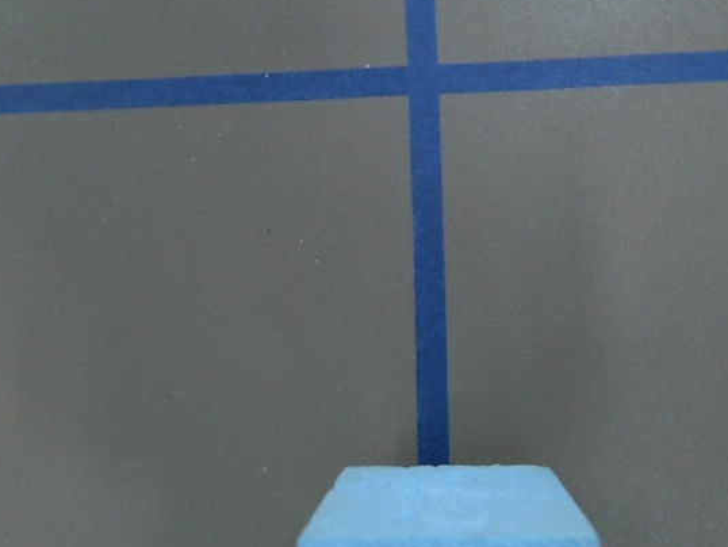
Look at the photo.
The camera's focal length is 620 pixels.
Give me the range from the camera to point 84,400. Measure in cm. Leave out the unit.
20.7

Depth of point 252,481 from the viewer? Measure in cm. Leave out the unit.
20.0

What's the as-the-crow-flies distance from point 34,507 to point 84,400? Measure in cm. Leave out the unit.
3.8

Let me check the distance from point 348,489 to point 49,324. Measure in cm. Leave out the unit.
12.3

